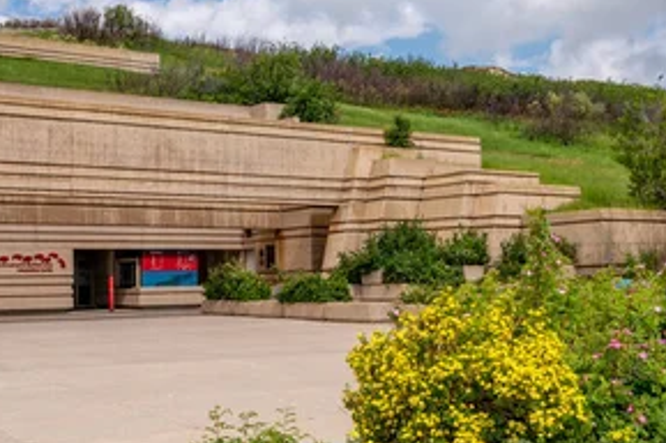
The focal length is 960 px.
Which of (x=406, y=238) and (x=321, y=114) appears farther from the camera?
(x=321, y=114)

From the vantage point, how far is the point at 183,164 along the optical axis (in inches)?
879

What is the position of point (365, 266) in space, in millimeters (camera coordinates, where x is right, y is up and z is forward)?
(715, -1021, 22164)

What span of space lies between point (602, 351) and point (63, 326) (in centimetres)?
1635

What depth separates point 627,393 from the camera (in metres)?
5.82

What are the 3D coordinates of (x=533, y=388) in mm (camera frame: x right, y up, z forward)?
(1067, -894, 5294)

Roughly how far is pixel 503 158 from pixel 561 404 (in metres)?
27.4

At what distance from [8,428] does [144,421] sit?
1.14 meters

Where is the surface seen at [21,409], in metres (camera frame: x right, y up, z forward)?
(-2.93, -1.77, 8.87)

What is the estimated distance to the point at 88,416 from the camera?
27.8ft

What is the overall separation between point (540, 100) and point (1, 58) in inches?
1091

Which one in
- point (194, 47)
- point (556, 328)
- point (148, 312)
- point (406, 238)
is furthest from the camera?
point (194, 47)

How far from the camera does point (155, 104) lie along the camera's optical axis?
27.8 meters

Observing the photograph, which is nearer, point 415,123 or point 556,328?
point 556,328

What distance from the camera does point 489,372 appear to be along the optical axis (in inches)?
209

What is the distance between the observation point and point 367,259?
22.1 meters

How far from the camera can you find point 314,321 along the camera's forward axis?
20702 mm

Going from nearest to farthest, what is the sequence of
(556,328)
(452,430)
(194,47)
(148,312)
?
(452,430) < (556,328) < (148,312) < (194,47)

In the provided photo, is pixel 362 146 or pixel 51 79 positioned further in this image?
pixel 51 79

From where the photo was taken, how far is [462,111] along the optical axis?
47.3m

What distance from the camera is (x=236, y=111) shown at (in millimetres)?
28262

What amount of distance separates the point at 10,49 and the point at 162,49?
14850mm

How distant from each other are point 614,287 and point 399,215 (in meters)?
17.2
